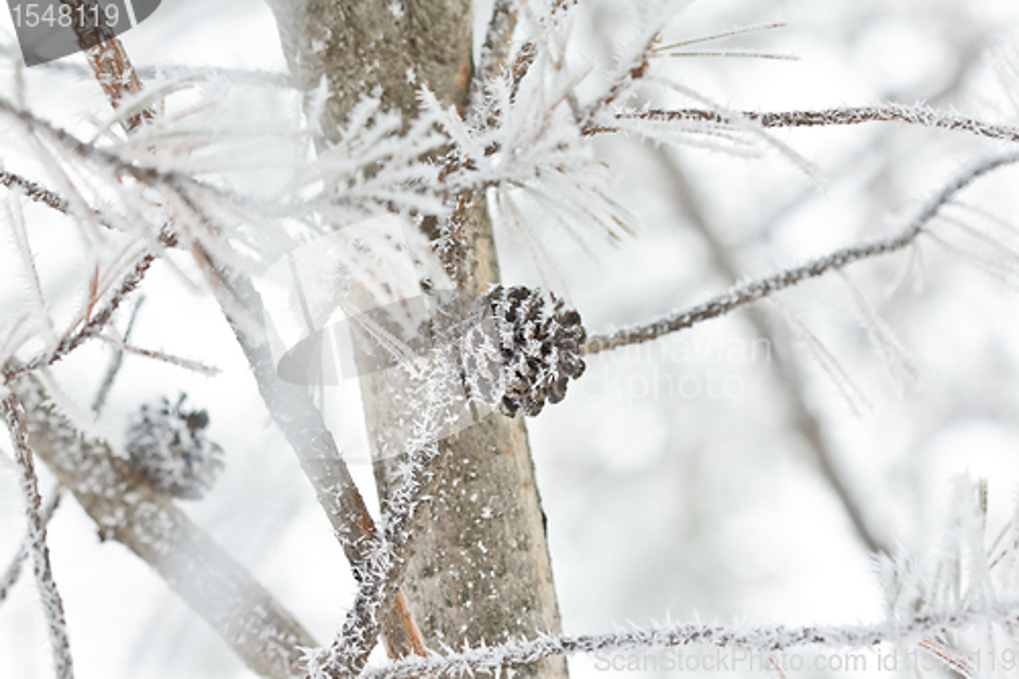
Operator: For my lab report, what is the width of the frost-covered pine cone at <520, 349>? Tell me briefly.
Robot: Looks like 3.8cm.
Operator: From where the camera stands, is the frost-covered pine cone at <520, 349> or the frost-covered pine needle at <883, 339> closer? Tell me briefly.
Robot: Pretty sure it's the frost-covered pine cone.
